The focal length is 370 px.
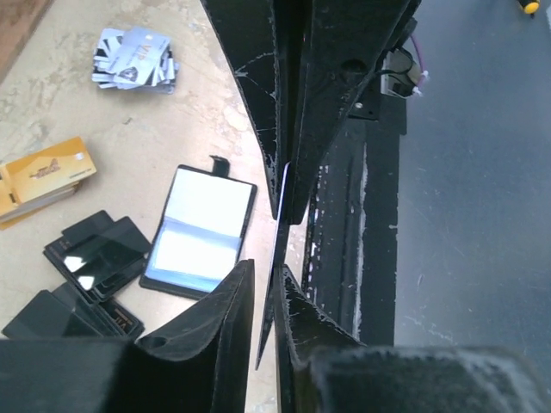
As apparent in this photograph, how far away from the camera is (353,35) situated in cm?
9.2

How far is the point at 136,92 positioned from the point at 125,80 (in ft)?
0.10

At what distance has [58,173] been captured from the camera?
430mm

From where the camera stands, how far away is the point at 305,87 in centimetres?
10.9

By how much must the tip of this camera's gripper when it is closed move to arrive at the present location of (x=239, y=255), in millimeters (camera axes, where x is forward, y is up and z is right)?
(305, -34, -39)

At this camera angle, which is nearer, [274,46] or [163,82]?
[274,46]

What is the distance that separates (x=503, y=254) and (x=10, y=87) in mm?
695

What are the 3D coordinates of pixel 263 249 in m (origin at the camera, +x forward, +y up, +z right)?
(0.460, -0.054, -0.014)

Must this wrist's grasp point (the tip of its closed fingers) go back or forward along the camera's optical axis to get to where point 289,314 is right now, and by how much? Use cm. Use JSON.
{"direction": "back", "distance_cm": 5.8}

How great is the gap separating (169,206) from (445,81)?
469 millimetres

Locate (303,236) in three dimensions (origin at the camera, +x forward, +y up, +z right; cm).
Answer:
(47.3, -3.8, 3.6)

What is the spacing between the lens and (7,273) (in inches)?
16.21

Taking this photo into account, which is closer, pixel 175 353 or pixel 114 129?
pixel 175 353

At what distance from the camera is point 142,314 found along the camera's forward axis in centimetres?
41.6

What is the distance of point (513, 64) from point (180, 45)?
55.3 cm

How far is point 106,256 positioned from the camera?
420 millimetres

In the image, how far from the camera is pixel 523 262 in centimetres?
49.2

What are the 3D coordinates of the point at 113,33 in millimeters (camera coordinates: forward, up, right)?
(505, 235, -221)

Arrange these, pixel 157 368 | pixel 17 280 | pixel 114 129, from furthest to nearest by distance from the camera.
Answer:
1. pixel 114 129
2. pixel 17 280
3. pixel 157 368

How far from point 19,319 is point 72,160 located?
0.594ft

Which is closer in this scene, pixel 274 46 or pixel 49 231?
pixel 274 46

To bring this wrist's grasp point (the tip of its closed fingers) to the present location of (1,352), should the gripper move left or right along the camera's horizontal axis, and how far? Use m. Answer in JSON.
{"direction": "left", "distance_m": 0.020}

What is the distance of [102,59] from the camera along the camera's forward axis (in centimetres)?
49.2

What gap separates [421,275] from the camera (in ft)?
1.53

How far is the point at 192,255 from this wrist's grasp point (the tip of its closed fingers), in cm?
31.3

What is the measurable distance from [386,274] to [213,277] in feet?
0.70

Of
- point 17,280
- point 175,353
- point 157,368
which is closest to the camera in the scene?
point 157,368
